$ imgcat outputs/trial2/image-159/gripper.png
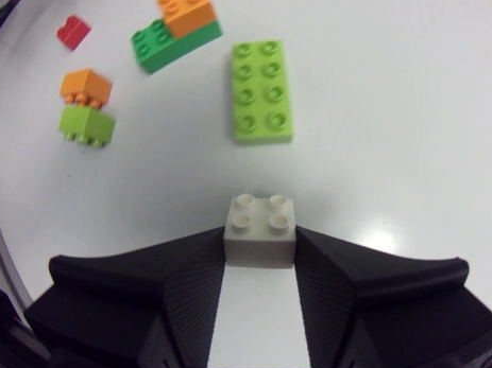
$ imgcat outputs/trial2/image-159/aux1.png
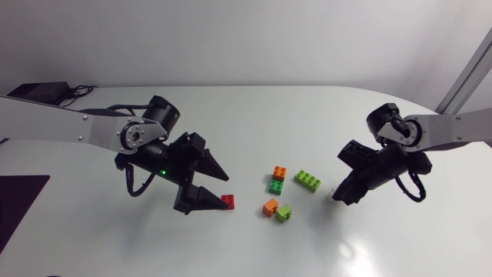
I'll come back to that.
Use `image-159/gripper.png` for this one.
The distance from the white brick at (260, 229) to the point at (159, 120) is ten centimetres.
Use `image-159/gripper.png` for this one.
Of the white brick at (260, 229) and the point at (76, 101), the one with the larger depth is the point at (76, 101).
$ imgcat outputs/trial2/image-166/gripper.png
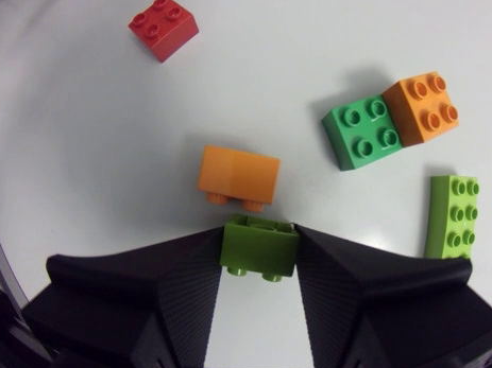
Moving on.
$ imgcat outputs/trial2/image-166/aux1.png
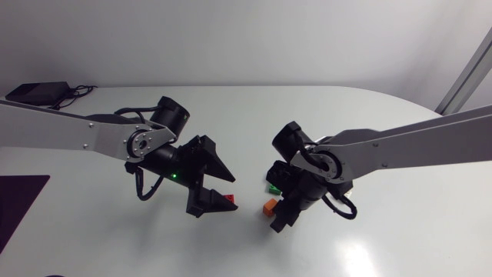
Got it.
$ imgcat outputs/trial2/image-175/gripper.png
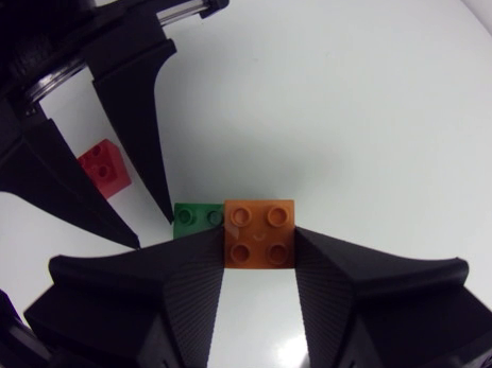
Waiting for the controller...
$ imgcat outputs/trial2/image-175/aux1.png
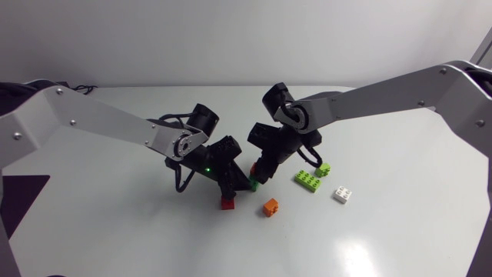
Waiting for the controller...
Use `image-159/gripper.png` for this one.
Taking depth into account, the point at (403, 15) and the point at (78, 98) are twenty-seven centimetres apart.
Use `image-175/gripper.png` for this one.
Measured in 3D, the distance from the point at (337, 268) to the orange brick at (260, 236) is six centimetres.
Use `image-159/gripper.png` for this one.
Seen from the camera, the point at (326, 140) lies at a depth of fourteen centimetres.
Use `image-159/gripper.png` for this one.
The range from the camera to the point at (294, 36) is fourteen centimetres.
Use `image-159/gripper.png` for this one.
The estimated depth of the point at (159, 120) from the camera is fifteen centimetres.
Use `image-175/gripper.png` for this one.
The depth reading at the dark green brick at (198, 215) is thirteen centimetres.
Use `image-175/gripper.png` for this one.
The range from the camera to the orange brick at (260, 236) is eleven centimetres.
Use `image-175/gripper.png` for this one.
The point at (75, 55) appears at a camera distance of seven centimetres.
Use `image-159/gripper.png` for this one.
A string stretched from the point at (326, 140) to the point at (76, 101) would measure eighteen centimetres.
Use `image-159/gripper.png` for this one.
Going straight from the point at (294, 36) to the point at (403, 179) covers twelve centimetres.
